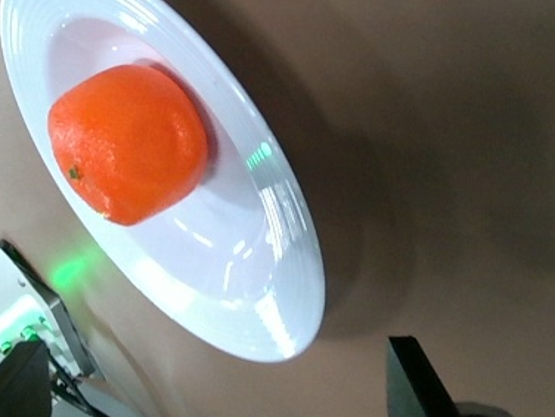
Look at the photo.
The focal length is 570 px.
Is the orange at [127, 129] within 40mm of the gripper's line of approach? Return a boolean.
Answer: false
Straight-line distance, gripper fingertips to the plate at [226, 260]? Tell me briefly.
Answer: 128mm, roughly.
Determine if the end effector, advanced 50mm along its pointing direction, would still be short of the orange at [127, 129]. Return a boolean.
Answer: true
